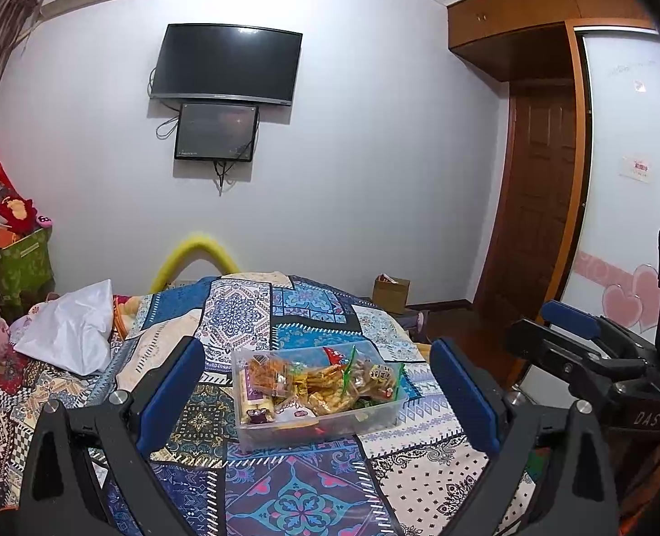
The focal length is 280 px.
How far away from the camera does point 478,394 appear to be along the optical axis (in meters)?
0.078

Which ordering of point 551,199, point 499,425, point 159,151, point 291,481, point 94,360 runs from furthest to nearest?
point 551,199 > point 159,151 > point 94,360 > point 291,481 > point 499,425

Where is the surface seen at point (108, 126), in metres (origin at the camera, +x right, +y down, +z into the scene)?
(-1.110, -0.709, 0.936)

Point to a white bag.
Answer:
[73,329]

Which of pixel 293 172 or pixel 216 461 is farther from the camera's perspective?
pixel 293 172

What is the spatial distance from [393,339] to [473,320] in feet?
5.768

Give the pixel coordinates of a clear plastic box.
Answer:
[250, 429]

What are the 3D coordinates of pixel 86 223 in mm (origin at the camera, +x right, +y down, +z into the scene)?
(-1297, -227, 1054)

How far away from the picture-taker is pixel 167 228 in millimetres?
1253

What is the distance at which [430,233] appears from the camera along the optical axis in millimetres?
1849

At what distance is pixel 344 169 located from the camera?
1475mm

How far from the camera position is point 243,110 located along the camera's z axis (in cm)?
111.8

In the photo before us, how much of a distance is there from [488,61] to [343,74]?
1168 millimetres

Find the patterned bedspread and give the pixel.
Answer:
(299, 506)

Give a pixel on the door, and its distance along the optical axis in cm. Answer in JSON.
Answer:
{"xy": [540, 203], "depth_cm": 152.0}

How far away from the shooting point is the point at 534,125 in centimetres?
145.5

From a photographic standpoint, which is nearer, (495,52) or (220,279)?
(220,279)

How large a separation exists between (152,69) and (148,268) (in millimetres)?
1070

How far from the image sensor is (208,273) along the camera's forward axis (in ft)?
4.602

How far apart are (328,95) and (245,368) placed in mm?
1407

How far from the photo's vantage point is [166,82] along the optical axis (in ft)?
3.035
